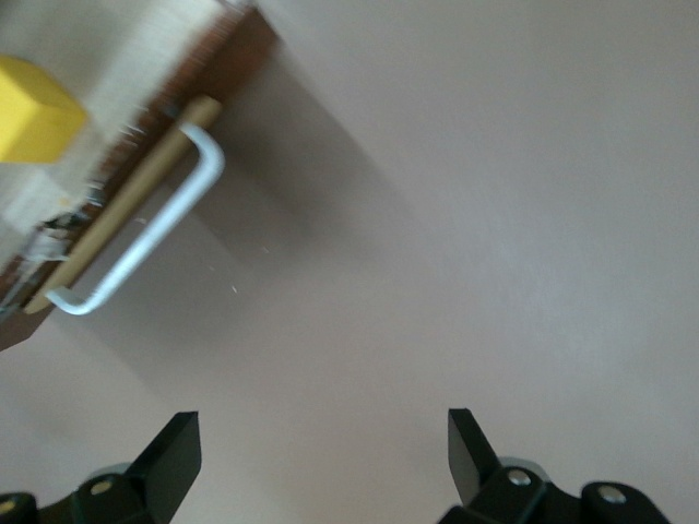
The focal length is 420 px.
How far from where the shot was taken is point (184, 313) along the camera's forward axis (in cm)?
45.2

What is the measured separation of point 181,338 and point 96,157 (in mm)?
218

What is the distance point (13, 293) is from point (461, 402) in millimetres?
392

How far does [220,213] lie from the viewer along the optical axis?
0.427m

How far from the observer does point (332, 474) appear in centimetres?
46.9

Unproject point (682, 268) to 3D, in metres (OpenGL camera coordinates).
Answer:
(0.307, -0.004, -0.390)

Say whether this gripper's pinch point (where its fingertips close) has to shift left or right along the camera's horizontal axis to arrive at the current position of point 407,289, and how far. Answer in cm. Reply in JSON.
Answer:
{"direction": "right", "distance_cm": 6.6}

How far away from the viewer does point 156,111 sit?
0.773ft

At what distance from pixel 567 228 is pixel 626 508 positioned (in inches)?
13.63

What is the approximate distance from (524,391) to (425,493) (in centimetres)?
15.9

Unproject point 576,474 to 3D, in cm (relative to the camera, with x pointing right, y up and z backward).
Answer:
(23.5, -22.1, -43.9)

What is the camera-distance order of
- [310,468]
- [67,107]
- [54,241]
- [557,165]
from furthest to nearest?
[310,468] → [557,165] → [67,107] → [54,241]

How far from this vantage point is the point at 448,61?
0.378 meters

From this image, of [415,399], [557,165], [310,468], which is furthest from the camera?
[310,468]

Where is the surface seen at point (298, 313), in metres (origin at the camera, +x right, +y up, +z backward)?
(-0.055, -0.052, -0.438)

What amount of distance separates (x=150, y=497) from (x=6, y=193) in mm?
320

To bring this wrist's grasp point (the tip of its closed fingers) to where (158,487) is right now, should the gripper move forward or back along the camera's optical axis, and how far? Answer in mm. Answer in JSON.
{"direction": "back", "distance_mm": 46}

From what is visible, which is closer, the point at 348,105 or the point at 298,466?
the point at 348,105

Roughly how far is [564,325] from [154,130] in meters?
0.389

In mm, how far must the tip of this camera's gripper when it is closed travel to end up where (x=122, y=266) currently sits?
206

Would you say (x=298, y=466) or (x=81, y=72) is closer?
(x=81, y=72)

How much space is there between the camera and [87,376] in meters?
0.480

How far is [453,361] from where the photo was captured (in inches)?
16.93

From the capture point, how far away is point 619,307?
1.321 ft

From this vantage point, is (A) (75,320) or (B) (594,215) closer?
(B) (594,215)

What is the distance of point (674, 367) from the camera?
408 mm

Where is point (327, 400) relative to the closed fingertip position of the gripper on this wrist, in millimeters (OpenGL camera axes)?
(-16, -87, -289)
